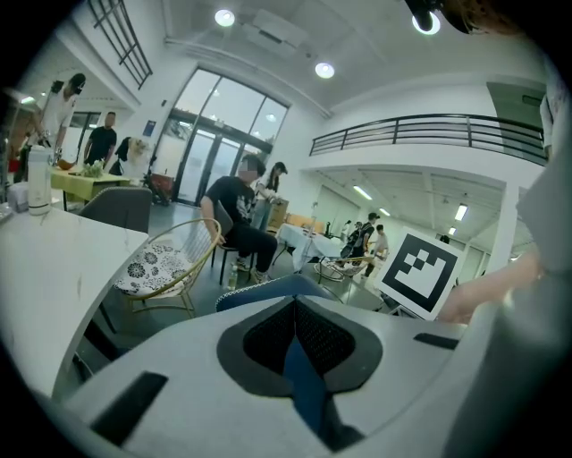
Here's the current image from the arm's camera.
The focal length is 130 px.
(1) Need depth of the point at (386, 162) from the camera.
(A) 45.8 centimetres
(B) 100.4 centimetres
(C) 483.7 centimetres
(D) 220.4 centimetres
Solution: D
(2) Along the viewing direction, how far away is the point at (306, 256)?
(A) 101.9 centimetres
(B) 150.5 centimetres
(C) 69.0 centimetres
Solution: B
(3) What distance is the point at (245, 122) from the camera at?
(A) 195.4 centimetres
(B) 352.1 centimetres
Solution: B
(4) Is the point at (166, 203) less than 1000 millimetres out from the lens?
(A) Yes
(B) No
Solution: B
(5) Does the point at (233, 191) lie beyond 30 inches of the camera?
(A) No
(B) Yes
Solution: B
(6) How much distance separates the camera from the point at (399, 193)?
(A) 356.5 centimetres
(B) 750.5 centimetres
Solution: A
